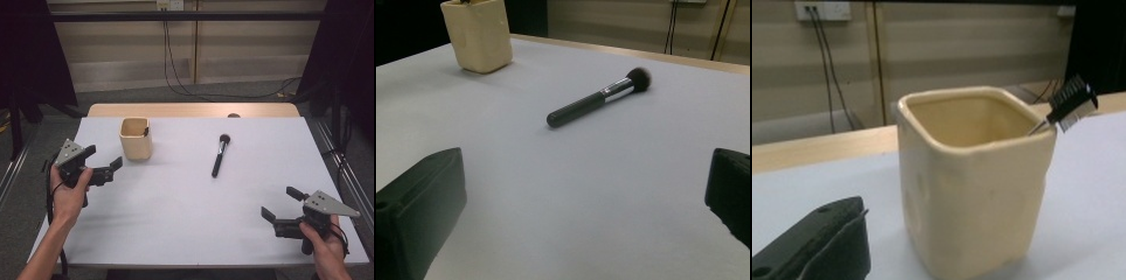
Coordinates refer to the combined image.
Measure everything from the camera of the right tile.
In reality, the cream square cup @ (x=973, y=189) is 98 mm wide.
